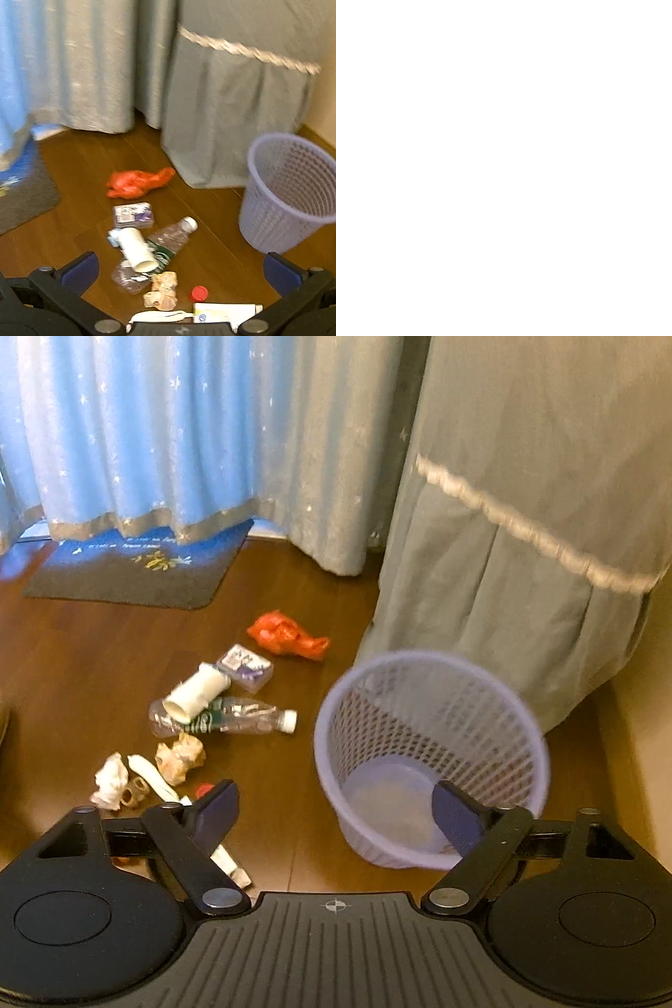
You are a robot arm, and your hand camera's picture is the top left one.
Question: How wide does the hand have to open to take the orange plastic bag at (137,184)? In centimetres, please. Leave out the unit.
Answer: 6.4

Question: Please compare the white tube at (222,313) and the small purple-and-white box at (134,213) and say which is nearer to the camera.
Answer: white tube

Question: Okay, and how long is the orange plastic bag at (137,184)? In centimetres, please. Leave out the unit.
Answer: 16.4

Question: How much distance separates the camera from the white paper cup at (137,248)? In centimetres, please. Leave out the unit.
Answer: 48.1

